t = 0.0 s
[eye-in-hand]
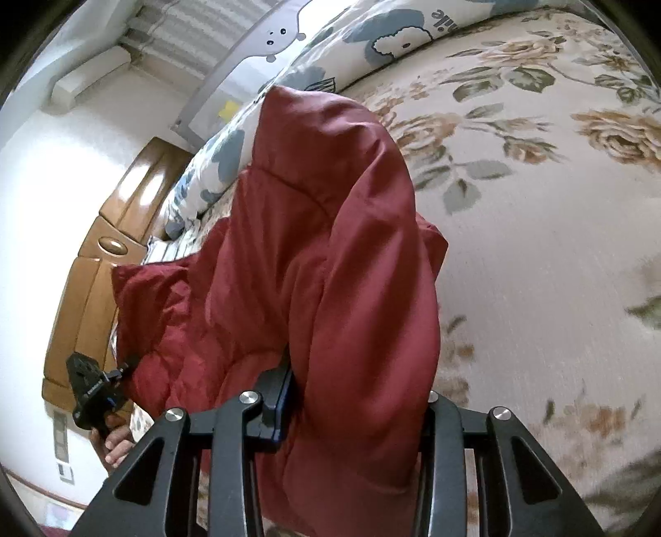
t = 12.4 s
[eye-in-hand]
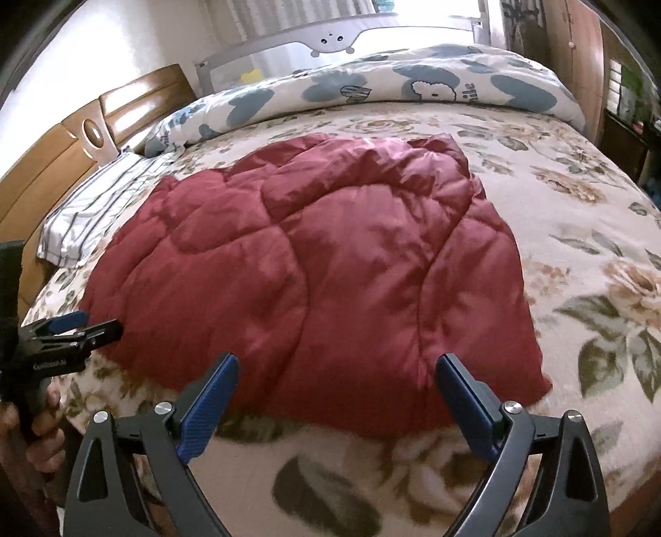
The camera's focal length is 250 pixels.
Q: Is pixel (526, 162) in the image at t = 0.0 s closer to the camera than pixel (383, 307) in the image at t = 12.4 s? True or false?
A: false
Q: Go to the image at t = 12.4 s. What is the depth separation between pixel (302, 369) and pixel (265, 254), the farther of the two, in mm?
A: 31
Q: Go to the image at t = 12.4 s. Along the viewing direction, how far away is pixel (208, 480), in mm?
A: 136
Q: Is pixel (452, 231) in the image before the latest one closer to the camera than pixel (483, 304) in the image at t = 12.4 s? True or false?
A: false
